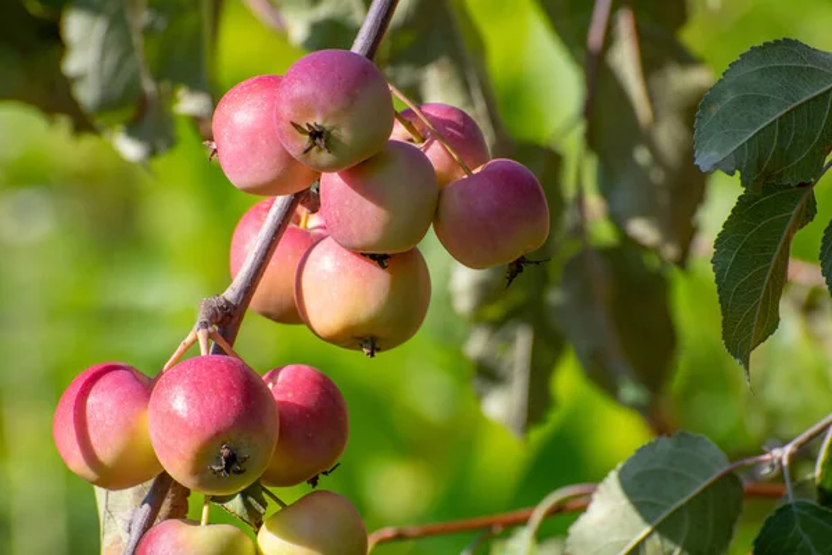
I need the width of the cluster of apple seen at x=365, y=197. Report lengths in centimeters.
Answer: 8.5cm.
depth of the cluster of apple seen at x=365, y=197
Report lengths in centimeters.
Answer: 46.0cm.
Let's figure out how wide the ripe apple seen at x=212, y=423 is. Report lengths in centimeters.
Answer: 3.5cm.
